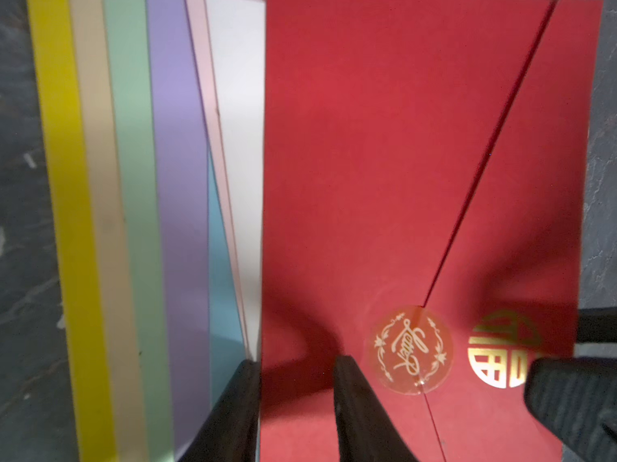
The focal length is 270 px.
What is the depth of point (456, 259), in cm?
9.5
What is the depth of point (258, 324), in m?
0.096
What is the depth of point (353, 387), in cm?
7.7
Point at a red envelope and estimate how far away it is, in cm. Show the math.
Pixel: (373, 158)
Endpoints: (263, 231), (581, 236)
Apparent size = sqrt((581 - 263)**2 + (236 - 231)**2) = 318 px
Actual size ~ 11.1 cm
Depth = focal length * actual size / apparent size = 270 * 11.1 / 318 = 9.4 cm
